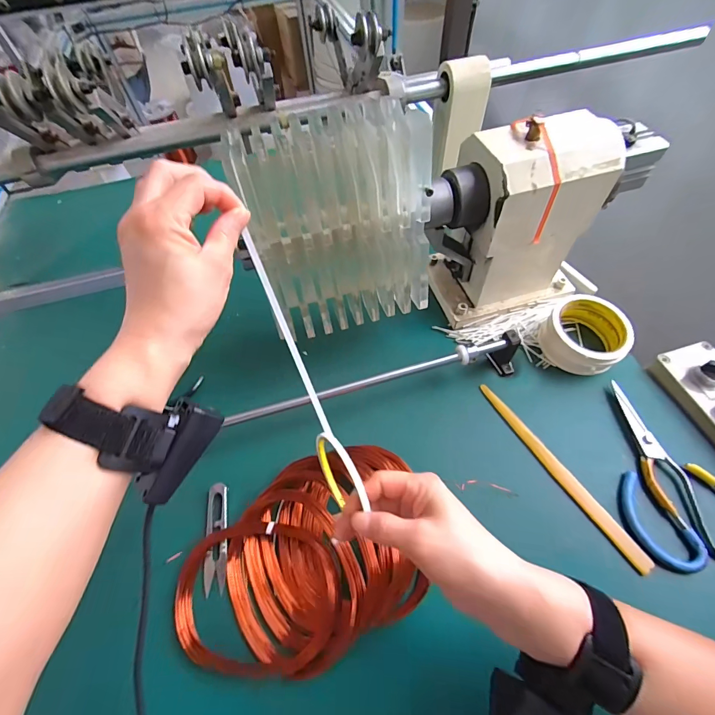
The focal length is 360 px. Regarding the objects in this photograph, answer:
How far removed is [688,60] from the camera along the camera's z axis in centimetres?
100.2

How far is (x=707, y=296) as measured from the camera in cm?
110.9

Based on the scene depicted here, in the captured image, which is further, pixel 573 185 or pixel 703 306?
pixel 703 306

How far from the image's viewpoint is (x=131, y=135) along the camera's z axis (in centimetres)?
41.6

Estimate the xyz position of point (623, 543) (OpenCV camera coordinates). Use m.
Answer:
(0.260, 0.182, 0.355)

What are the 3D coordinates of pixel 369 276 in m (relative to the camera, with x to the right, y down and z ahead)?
(0.012, -0.087, 0.388)

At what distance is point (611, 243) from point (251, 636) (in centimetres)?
181.7

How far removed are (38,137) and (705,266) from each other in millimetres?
1585

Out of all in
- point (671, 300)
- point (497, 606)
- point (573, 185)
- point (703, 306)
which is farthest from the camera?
point (671, 300)

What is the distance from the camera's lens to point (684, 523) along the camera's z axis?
0.36 metres

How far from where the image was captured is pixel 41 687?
0.988 feet

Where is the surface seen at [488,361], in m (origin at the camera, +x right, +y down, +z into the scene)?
(0.171, 0.006, 0.475)

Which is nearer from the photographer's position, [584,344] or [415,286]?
[415,286]

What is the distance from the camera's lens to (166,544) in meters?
0.39

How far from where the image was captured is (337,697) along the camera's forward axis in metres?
0.38

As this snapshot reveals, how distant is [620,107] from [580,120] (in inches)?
44.84

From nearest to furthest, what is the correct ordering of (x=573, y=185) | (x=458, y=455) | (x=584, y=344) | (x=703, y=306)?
(x=573, y=185) < (x=458, y=455) < (x=584, y=344) < (x=703, y=306)

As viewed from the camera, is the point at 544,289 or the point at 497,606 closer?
the point at 497,606

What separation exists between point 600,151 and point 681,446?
1.141ft

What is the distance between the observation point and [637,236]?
1364 mm

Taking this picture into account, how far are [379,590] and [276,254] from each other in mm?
325

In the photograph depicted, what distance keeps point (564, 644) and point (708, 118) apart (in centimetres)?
139.1

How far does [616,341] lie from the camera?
458 mm
